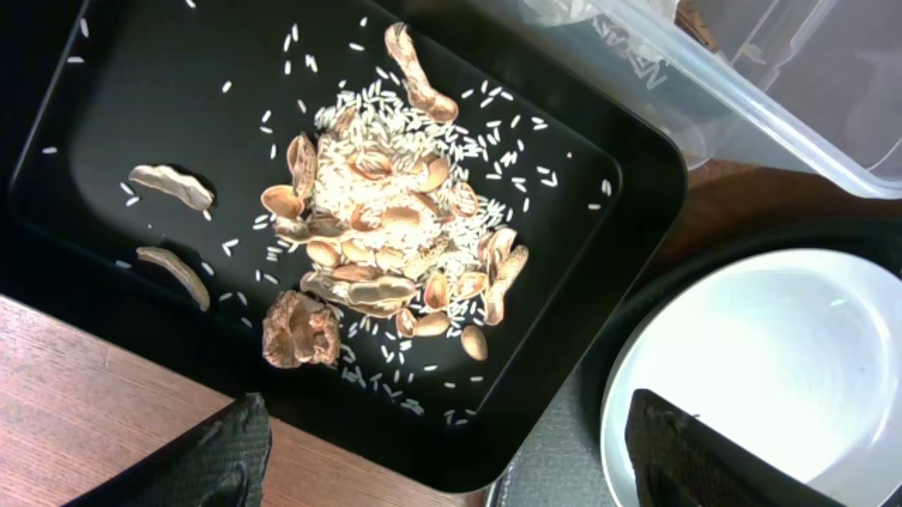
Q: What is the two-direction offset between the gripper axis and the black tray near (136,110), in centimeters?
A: 14.0 cm to the left; 4.1 cm up
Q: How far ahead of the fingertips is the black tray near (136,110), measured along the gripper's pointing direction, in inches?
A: 5.4 in
